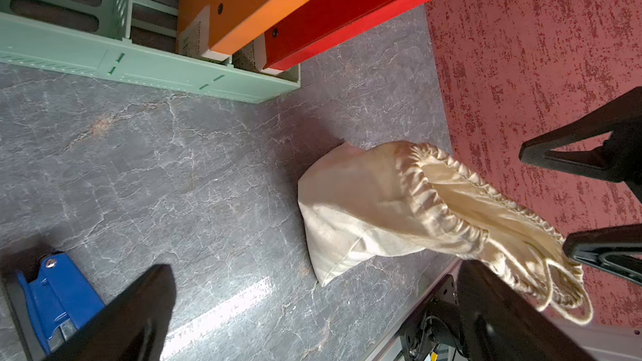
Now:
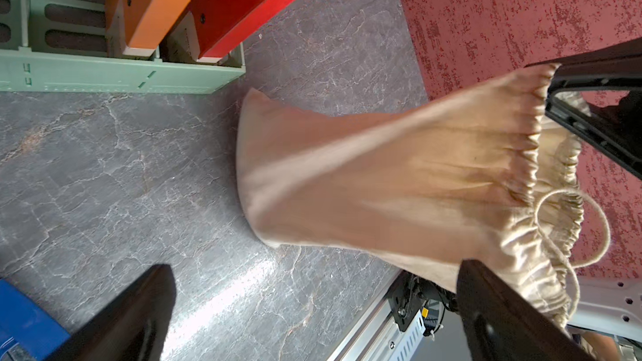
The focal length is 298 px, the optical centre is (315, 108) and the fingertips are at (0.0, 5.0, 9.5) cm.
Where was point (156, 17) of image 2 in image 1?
[248, 27]
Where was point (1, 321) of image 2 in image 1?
[58, 294]
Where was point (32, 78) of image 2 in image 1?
[116, 67]
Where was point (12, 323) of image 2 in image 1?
[68, 298]
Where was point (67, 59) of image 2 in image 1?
[158, 54]
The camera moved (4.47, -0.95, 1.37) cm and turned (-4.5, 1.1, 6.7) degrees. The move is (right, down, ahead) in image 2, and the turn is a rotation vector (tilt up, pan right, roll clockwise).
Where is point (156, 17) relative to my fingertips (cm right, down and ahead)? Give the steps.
Match in image 1: (248, 27)
Lens distortion: small
Without the rotation = (248, 27) rotated by (4.5, -1.1, -6.7) degrees = (230, 10)
Disparity in x = 230 - 156 = 74 px
Pixels from centre = 230 - 315 = -85 px
Depth = (focal length * move right - pixels from centre * move ahead) / disparity = (298 * 4.47 - (-85) * 1.37) / 74 = (1332.06 - (-116.45)) / 74 = 1448.51 / 74 = 19.6 cm
Right of the camera: about -10.5 cm
Down from the camera: about -5.6 cm
From the fingertips = (right, down, depth) - fingertips = (-10.5, -5.6, 19.6) - (0.0, 5.0, 9.5) = (-10.5, -10.6, 10.1) cm
Between the fingers? no
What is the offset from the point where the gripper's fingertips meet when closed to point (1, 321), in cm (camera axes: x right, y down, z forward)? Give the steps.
Match in image 1: (58, 294)
Lens distortion: small
Without the rotation = (58, 294) rotated by (4.5, -1.1, -6.7) degrees = (82, 293)
Disparity in x = 82 - 1 = 81 px
Pixels from centre = 82 - 315 = -233 px
Depth = (focal length * move right - pixels from centre * move ahead) / disparity = (298 * 4.47 - (-233) * 1.37) / 81 = (1332.06 - (-319.21)) / 81 = 1651.27 / 81 = 20.4 cm
Right of the camera: about -21.7 cm
Down from the camera: about 13.8 cm
From the fingertips = (right, down, depth) - fingertips = (-21.7, 13.8, 20.4) - (0.0, 5.0, 9.5) = (-21.7, 8.8, 10.9) cm
Between the fingers? no
